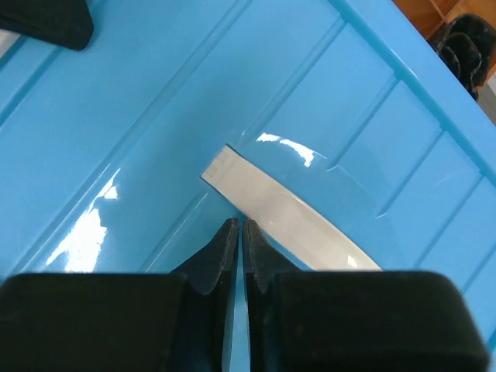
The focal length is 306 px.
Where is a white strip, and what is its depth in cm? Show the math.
Location: (287, 212)
Opposite edges: (276, 241), (305, 203)
Span in pixels = √((305 - 276)² + (241 - 203)²) = 48 px
Actual span ≈ 2.3 cm
Depth = focal length · actual span / span in pixels = 306 · 2.3 / 48 = 14.7 cm
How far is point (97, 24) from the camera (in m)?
0.125
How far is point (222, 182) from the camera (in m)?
0.139
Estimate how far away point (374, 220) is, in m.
0.156
